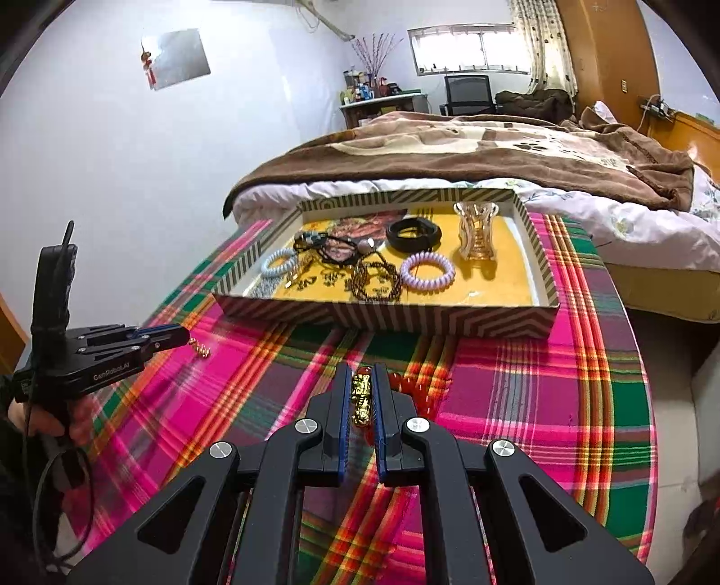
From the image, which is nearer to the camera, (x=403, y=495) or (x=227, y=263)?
(x=403, y=495)

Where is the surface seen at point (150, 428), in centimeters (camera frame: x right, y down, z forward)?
(-19.9, 12.1, 18.9)

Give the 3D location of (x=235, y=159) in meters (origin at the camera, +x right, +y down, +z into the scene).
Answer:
(-0.752, -0.869, 1.414)

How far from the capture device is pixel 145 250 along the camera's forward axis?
1058 millimetres

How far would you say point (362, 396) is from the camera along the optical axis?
118mm

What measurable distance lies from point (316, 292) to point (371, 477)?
0.187 metres

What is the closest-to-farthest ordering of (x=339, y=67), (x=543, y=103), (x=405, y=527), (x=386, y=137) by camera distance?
(x=405, y=527), (x=386, y=137), (x=543, y=103), (x=339, y=67)

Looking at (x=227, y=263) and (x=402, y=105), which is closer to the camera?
(x=227, y=263)

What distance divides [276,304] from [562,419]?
0.243 meters

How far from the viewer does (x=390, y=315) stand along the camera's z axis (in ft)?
0.672

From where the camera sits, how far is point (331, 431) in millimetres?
76

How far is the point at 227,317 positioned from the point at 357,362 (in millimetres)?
171

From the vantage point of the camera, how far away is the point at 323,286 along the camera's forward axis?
0.285 metres

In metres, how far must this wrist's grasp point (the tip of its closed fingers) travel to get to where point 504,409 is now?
0.099

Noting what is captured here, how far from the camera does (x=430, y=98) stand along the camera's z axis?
2.092 metres

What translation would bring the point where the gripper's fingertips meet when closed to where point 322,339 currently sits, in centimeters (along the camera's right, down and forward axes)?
(-3.2, -0.5, 10.6)

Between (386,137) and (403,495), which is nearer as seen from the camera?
(403,495)

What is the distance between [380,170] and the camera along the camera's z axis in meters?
0.682

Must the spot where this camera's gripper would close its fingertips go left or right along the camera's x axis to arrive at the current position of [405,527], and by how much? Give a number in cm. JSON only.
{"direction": "right", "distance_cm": 2.4}

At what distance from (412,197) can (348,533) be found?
0.381 metres

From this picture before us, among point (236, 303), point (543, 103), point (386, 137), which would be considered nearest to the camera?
point (236, 303)

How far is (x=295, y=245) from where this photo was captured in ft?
1.153

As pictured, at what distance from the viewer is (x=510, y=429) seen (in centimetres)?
13.8

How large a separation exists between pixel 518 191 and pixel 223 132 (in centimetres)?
159.4

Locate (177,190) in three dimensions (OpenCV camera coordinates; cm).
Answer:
(-94.6, -58.8, 114.4)

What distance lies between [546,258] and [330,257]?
0.735 ft

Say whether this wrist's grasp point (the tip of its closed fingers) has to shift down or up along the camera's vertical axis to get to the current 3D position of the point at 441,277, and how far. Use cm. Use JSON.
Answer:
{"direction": "up", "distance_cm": 5.8}
